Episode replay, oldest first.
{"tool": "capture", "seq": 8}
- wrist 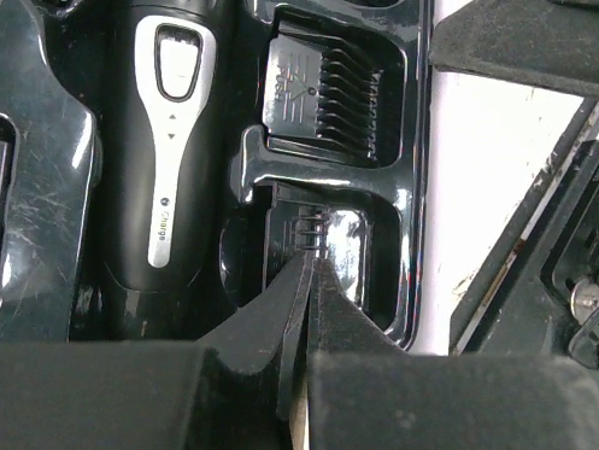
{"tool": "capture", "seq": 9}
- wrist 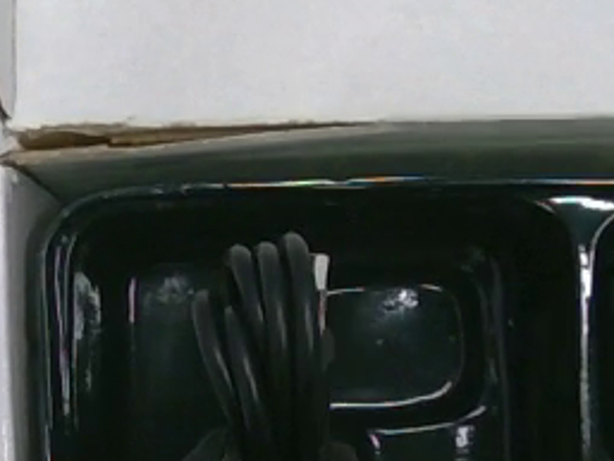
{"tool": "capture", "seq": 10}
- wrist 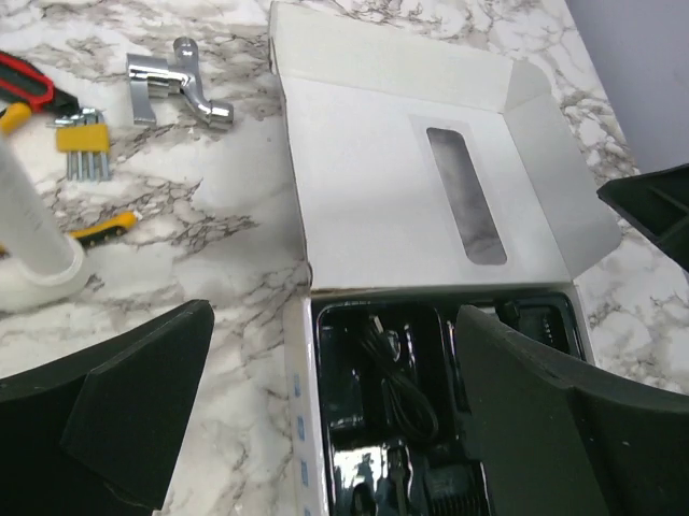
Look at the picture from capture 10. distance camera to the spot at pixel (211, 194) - 34.3 centimeters
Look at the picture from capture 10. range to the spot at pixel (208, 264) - 32.7 centimeters
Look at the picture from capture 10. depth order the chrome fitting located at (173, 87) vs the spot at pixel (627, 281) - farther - The spot at pixel (627, 281)
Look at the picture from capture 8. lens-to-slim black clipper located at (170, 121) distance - 14.5 centimeters
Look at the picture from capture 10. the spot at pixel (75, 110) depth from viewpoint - 30.9 centimeters
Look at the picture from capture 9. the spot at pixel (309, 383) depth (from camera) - 13.3 centimeters
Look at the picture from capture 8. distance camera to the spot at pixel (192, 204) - 15.1 centimeters
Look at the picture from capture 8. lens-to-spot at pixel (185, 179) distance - 14.9 centimeters
